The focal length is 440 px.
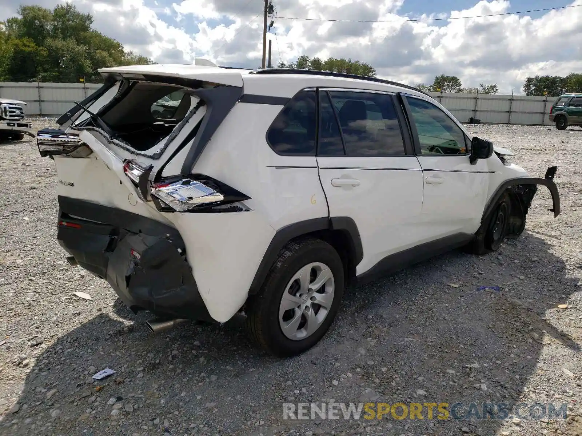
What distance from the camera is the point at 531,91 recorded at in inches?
2274

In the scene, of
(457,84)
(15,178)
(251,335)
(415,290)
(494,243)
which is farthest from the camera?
(457,84)

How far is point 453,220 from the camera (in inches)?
171

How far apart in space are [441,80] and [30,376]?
6238 centimetres

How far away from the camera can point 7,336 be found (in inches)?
131

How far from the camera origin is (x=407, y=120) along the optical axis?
3.83m

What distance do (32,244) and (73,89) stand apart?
83.3ft

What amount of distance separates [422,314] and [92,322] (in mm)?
2742

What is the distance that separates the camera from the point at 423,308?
3895mm

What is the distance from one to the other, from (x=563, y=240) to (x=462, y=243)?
2.04 m

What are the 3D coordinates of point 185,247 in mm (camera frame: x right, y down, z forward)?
(-595, 167, 2480)

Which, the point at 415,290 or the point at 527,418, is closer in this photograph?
the point at 527,418

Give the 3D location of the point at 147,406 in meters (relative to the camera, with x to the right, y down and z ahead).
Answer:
(-0.86, 1.13, 2.63)

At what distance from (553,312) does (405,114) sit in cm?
218

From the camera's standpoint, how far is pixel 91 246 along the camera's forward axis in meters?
2.97

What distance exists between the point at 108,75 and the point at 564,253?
5261 millimetres

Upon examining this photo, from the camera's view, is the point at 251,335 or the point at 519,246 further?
the point at 519,246

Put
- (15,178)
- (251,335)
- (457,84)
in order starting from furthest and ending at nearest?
1. (457,84)
2. (15,178)
3. (251,335)

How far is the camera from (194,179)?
2.48 m

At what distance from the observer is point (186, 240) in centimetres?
246

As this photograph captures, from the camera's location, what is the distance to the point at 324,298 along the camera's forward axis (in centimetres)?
316

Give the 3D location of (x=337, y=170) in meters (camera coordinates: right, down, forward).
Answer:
(0.33, -0.33, 3.08)

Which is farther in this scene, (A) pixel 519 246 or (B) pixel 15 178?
(B) pixel 15 178
